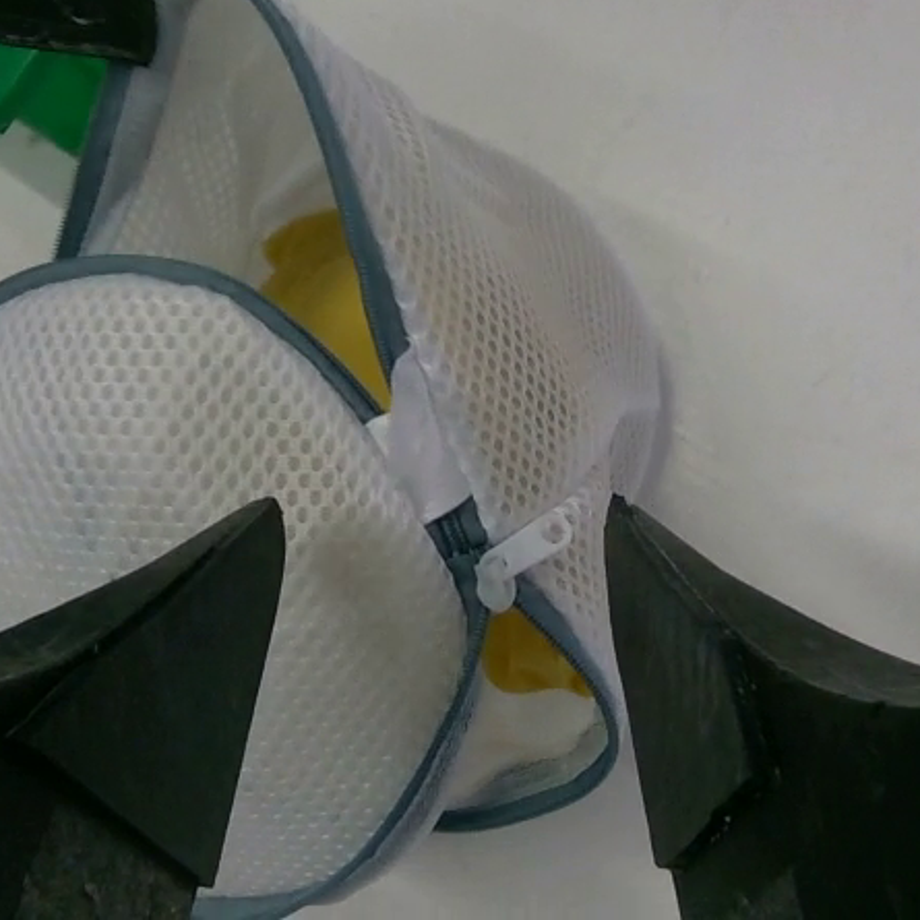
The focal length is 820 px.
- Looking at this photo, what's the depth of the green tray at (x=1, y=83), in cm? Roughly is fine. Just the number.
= 34
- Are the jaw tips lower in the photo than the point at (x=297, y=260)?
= yes
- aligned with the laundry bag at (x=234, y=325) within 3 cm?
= no
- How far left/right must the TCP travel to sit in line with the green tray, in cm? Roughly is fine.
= 19 left
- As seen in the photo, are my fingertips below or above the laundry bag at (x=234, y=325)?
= below
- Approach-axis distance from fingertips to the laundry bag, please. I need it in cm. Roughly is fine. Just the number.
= 5
